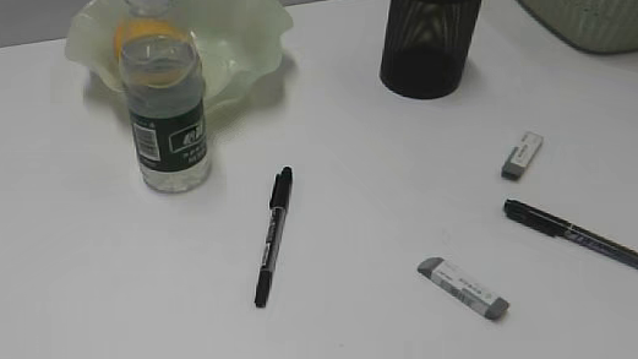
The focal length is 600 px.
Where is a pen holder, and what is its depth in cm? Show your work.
Pixel: (427, 44)
Opposite edges: (386, 34), (470, 46)
Size in the image = √((470 − 386)² + (46 − 34)²) = 85 px
True size ≈ 7.4 cm
Distance from the camera = focal length × true size ÷ size in the image = 600 × 7.4 ÷ 85 = 52.2 cm
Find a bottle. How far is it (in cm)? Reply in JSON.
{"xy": [165, 109], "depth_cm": 43.8}
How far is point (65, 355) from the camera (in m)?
0.404
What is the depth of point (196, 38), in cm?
64.6
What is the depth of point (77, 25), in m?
0.581
